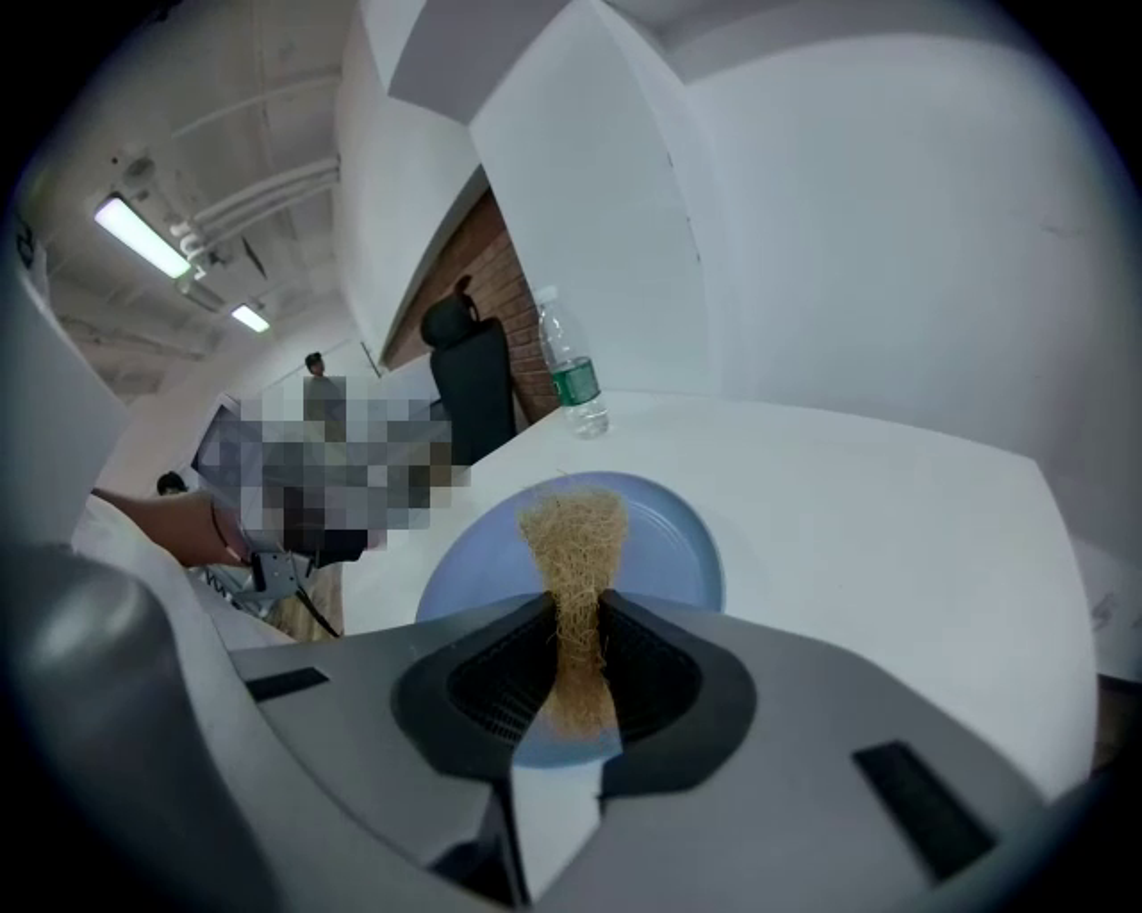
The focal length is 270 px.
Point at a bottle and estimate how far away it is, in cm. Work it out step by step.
Position in the image: (561, 341)
Endpoints: (542, 288), (594, 436)
Apparent size = √((594 − 542)² + (436 − 288)²) = 157 px
True size ≈ 22.6 cm
Distance from the camera = focal length × true size ÷ apparent size = 270 × 22.6 ÷ 157 = 38.9 cm
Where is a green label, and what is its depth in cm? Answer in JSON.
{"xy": [577, 386], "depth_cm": 37.4}
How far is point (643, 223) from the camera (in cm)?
32.0
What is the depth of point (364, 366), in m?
3.49
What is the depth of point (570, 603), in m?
0.10
